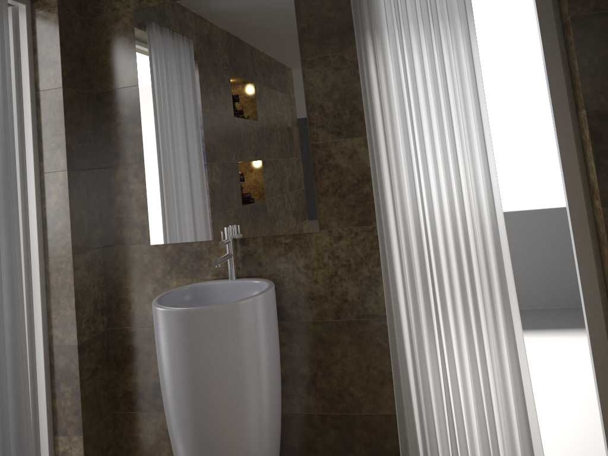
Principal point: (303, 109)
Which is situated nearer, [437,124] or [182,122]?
[437,124]

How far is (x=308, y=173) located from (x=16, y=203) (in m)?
1.09

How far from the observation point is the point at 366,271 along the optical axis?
6.69 feet

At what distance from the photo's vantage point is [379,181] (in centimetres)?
201

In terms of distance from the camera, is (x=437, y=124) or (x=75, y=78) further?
(x=75, y=78)

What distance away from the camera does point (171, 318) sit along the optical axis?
5.76 feet

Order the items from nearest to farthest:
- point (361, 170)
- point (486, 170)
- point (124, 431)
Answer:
point (486, 170) → point (361, 170) → point (124, 431)

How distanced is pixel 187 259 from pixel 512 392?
1.37 m

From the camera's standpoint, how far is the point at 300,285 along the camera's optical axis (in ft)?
6.89

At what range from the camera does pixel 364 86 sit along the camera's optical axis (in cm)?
206

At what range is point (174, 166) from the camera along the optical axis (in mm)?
2268

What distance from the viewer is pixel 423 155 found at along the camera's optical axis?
6.51 ft

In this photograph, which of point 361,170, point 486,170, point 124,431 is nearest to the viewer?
point 486,170

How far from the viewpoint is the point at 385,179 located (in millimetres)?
2040

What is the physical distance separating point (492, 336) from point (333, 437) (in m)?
0.75

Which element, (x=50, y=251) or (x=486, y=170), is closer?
(x=486, y=170)

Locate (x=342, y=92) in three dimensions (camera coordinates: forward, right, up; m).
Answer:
(2.12, 0.16, 0.07)

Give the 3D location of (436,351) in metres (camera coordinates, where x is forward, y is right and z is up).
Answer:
(1.91, 0.49, -0.90)

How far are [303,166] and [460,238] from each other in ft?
2.21

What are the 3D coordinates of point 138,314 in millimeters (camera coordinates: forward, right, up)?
(2265, -733, -905)

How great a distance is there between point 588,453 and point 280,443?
1.34m

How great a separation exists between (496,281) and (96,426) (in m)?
1.74

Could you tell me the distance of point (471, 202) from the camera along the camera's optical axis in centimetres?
195
